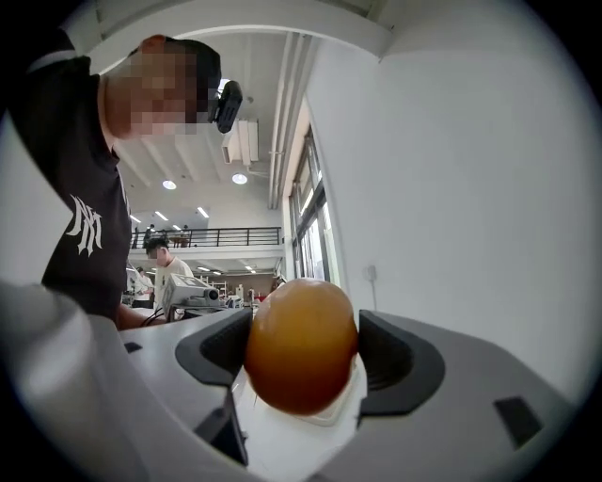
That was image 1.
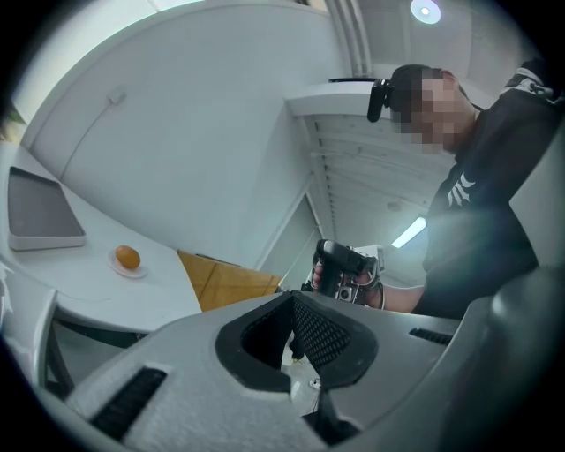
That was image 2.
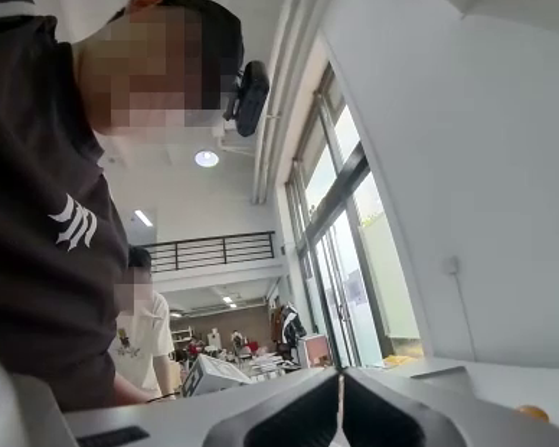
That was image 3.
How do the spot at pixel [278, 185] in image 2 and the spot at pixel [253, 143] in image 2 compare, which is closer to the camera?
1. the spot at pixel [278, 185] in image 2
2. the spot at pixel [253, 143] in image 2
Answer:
2
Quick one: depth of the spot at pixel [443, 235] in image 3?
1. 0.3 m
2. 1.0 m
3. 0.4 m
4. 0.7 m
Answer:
2
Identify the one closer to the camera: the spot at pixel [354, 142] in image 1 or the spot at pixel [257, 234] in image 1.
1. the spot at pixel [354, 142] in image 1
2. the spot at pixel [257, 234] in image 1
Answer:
1
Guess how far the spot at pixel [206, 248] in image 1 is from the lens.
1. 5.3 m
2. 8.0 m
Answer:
1
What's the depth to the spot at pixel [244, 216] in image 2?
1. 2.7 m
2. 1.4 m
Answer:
2
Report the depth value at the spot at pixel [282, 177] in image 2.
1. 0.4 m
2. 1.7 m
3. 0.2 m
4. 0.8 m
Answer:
2
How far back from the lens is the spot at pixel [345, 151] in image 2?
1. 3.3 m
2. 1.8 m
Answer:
2
